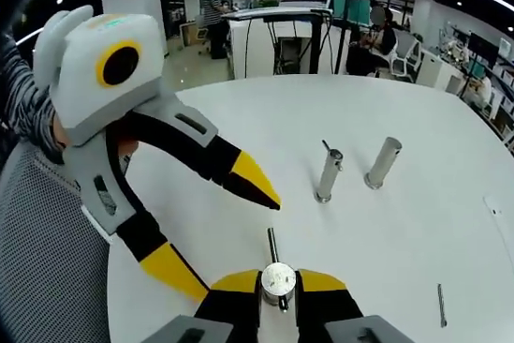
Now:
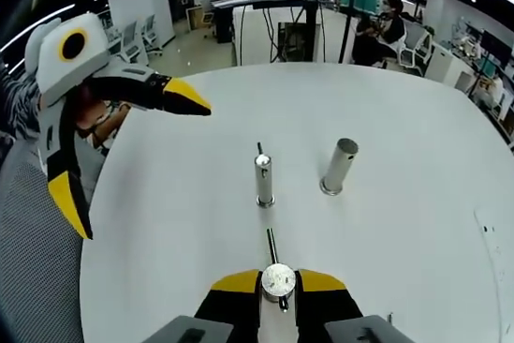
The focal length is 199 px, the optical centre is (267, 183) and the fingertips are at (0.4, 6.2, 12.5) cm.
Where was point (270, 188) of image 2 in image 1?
[330, 183]
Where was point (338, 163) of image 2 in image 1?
[384, 159]
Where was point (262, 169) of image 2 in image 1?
[333, 161]
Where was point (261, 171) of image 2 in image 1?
[332, 164]
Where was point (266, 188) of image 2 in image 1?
[326, 183]
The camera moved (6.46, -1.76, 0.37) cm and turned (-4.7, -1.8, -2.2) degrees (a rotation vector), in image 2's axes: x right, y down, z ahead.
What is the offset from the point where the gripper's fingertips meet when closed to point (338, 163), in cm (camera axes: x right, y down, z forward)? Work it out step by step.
Match in image 1: (384, 159)
Lens distortion: too large to triangulate
Estimated depth ≈ 16.9 cm
Right of the camera ≈ 6.3 cm
Down from the camera ≈ -1.7 cm
Offset = (right, down, depth) - fingertips = (6.3, -1.7, 16.9) - (0.4, 6.2, 12.5) = (5.9, -7.9, 4.4) cm
Would closing now pinch that exact spot? no
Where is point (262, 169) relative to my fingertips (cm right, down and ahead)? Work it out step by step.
Match in image 1: (333, 161)
Lens distortion: small
With the camera's turn undone = (333, 161) rotated by (4.7, 1.8, 2.2) degrees = (342, 147)
Parallax in x = 342 - 262 = 80 px
Pixels from centre = 342 - 267 = 75 px
Depth = (focal length * move right - pixels from centre * move ahead) / parallax = (199 * 6.46 - 75 * 0.37) / 80 = (1285.54 - 27.75) / 80 = 1257.79 / 80 = 15.7 cm
Right of the camera = (x - centre x) * depth / focal length = (262 - 267) * 15.7 / 199 = -0.4 cm
Down from the camera = (y - centre y) * depth / focal length = (169 - 183) * 15.7 / 199 = -1.1 cm
Offset = (right, down, depth) - fingertips = (-0.4, -1.1, 15.7) - (0.4, 6.2, 12.5) = (-0.8, -7.3, 3.2) cm
Would closing now pinch that exact spot? no
